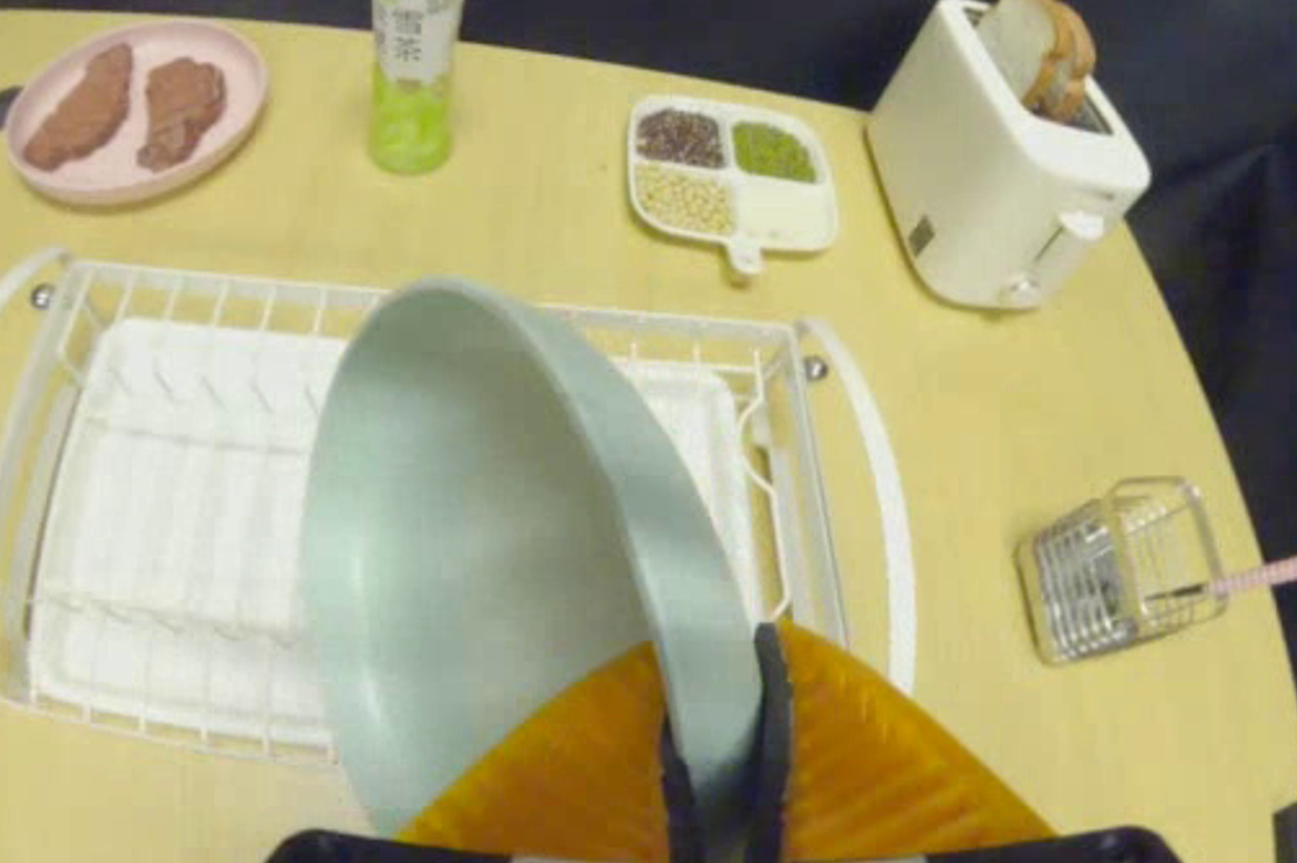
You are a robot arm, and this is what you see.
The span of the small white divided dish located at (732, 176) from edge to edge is 16 centimeters.
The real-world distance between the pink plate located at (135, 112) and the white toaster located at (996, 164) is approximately 63 centimeters.
